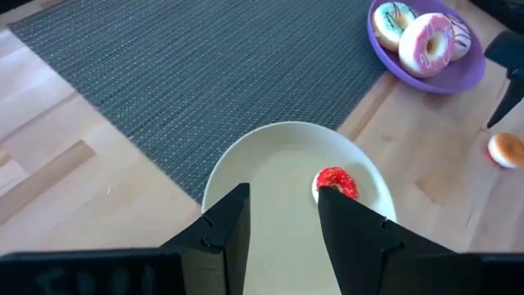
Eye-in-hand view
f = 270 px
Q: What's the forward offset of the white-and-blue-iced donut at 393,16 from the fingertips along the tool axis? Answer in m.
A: Approx. 0.336 meters.
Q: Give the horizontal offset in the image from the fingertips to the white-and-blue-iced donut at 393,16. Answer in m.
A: Right 0.179 meters.
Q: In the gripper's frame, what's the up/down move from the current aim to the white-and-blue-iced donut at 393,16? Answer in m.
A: Up 0.108 meters.
